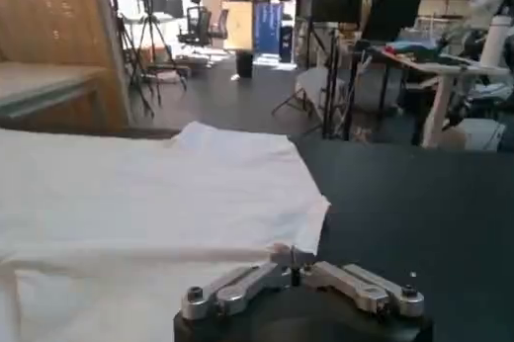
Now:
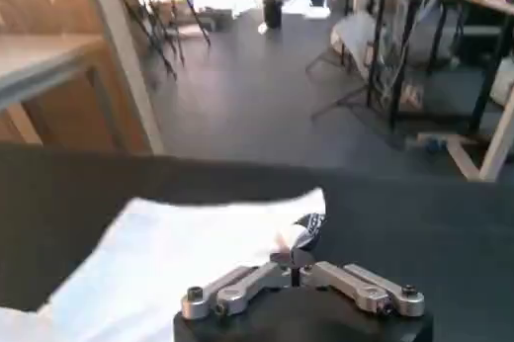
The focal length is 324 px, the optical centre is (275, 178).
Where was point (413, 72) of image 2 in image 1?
[366, 118]
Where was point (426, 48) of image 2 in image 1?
[375, 99]
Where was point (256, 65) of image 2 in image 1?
[227, 107]
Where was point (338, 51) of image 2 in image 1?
[300, 98]
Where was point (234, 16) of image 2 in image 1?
[209, 65]
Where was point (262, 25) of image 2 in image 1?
[234, 74]
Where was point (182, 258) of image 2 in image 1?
[177, 162]
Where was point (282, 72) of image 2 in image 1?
[250, 114]
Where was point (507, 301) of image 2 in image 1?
[330, 173]
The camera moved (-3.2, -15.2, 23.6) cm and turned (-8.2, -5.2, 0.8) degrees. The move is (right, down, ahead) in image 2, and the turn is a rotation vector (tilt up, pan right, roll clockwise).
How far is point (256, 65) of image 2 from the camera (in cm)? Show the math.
In image 1: (227, 107)
Lens distortion: small
Without the rotation = (227, 107) rotated by (8.2, 5.2, -0.8) degrees = (254, 58)
Disparity in y = 58 - 65 = -7 px, too small to triangulate
Depth: about 334.3 cm
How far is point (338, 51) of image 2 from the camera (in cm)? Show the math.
In image 1: (300, 98)
Lens distortion: small
Without the rotation = (300, 98) rotated by (8.2, 5.2, -0.8) degrees = (330, 45)
Disparity in x = 330 - 338 = -8 px, too small to triangulate
Depth: about 329.2 cm
